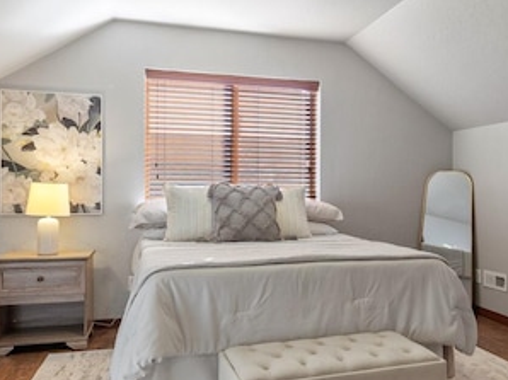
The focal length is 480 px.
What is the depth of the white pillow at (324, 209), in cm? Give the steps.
Endpoints: (305, 208), (343, 214)
True span ≈ 29.9 cm
Span in pixels = √((343 − 305)² + (214 − 208)²) = 38 px
Distance = focal length × true span / span in pixels = 480 × 29.9 / 38 = 377.7 cm
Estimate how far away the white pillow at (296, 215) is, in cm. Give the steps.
Endpoints: (288, 185), (296, 239)
True span ≈ 39.3 cm
Span in pixels = √((296 − 288)² + (239 − 185)²) = 55 px
Distance = focal length × true span / span in pixels = 480 × 39.3 / 55 = 343.0 cm
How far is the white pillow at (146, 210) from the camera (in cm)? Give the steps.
Endpoints: (132, 213), (166, 213)
True span ≈ 24.5 cm
Span in pixels = 166 − 132 = 34 px
Distance = focal length × true span / span in pixels = 480 × 24.5 / 34 = 345.9 cm
